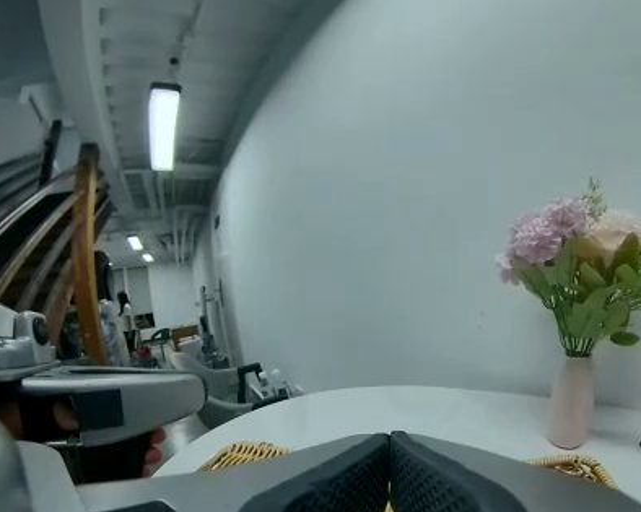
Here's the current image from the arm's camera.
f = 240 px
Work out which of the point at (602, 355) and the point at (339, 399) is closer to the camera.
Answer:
The point at (602, 355)
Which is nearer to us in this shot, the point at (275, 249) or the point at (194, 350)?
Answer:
The point at (275, 249)
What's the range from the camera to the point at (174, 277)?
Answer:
16.0 feet
